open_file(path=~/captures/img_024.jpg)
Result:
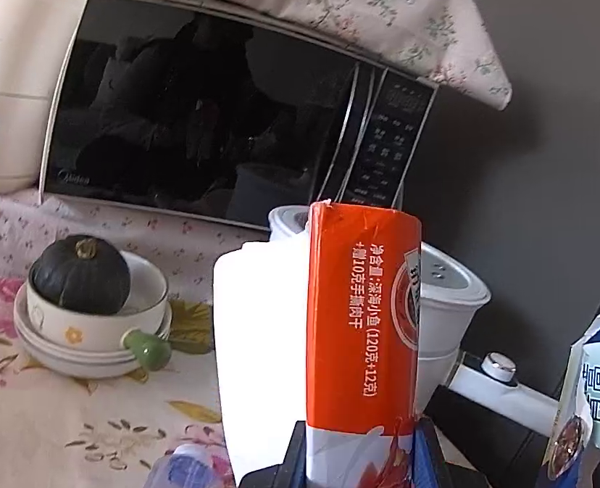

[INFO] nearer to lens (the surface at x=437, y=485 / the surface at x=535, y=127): the surface at x=437, y=485
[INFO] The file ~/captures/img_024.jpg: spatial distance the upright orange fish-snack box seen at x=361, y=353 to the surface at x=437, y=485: 3.4 cm
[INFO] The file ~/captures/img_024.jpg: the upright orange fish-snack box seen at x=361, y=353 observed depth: 9.7 cm
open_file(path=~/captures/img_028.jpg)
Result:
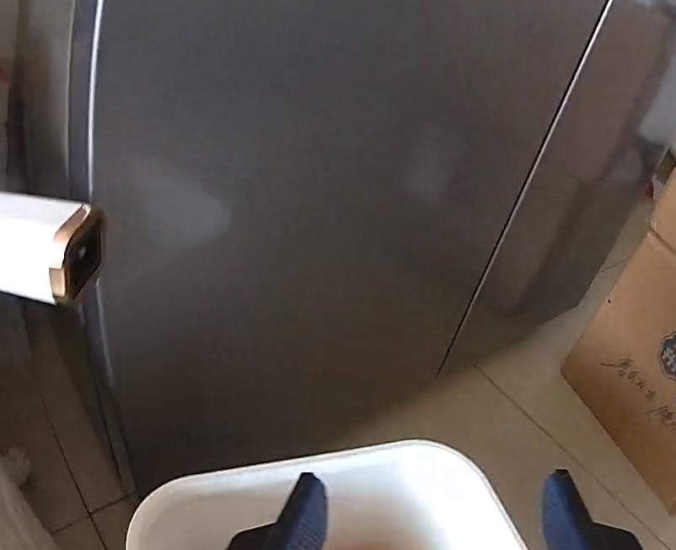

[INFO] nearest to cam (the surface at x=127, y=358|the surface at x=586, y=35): the surface at x=127, y=358
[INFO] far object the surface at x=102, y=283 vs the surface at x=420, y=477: the surface at x=420, y=477
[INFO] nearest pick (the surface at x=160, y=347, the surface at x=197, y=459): the surface at x=160, y=347
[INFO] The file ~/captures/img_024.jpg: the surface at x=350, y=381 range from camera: 9.6 cm
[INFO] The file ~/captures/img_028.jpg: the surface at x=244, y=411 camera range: 42.5 cm
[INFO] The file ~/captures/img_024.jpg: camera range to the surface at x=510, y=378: 39.9 cm
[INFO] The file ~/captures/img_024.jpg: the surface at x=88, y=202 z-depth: 54.1 cm
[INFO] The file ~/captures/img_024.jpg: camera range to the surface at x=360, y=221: 10.3 cm
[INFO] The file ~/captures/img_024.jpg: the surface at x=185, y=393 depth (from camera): 41.5 cm
